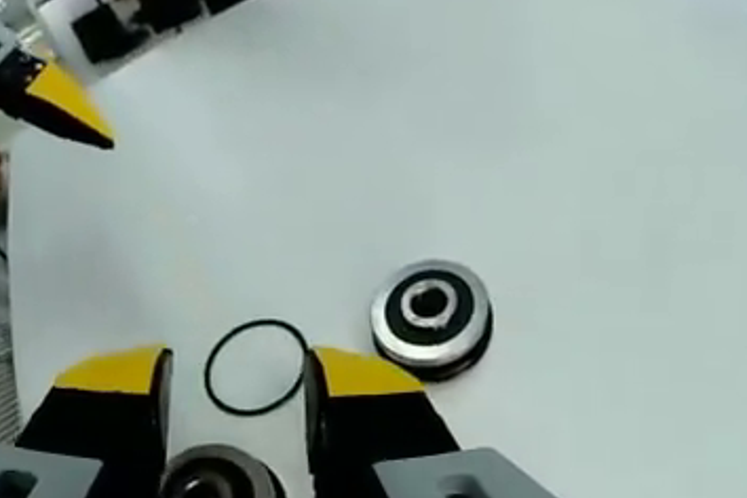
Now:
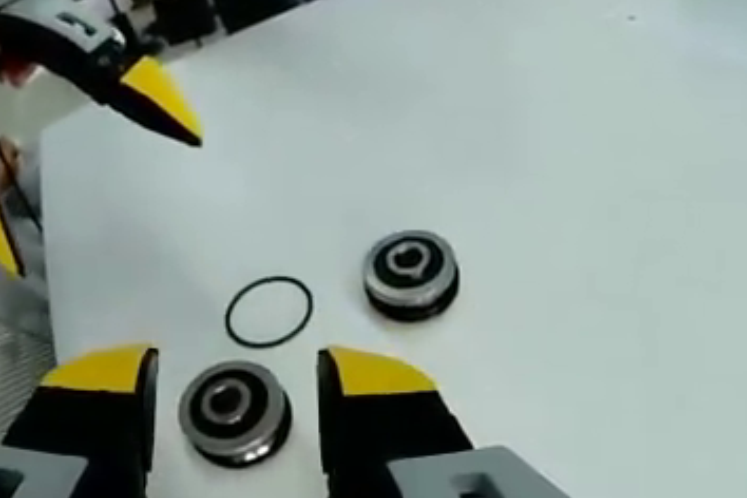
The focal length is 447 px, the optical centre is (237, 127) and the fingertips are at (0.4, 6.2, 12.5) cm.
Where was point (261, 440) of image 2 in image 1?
out of view
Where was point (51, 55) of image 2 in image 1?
out of view
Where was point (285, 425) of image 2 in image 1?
out of view
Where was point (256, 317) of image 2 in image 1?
[242, 376]
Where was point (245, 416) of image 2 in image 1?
out of view
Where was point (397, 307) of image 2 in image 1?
[418, 365]
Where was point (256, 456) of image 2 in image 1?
out of view
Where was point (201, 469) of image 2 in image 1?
out of view
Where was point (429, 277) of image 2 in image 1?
[456, 327]
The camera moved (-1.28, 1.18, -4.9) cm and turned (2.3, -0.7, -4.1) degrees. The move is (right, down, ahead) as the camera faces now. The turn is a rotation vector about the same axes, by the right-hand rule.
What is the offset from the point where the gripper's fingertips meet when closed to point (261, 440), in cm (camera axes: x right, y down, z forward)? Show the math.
Match in image 1: out of view, so can't triangulate
Estimated depth ≈ 13.0 cm
Right of the camera ≈ 0.8 cm
Down from the camera ≈ 11.1 cm
From the fingertips = (right, down, depth) − fingertips = (0.8, 11.1, 13.0) − (0.4, 6.2, 12.5) = (0.4, 4.9, 0.5) cm
If I closed now, would that point be between the fingertips? no
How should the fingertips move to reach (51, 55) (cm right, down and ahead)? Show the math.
Match in image 1: out of view, so can't triangulate
Estimated depth ≈ 21.2 cm
Right of the camera ≈ -9.5 cm
Down from the camera ≈ -3.7 cm
From the fingertips = (right, down, depth) − fingertips = (-9.5, -3.7, 21.2) − (0.4, 6.2, 12.5) = (-9.9, -9.9, 8.7) cm
If I closed now, would that point be between the fingertips? no
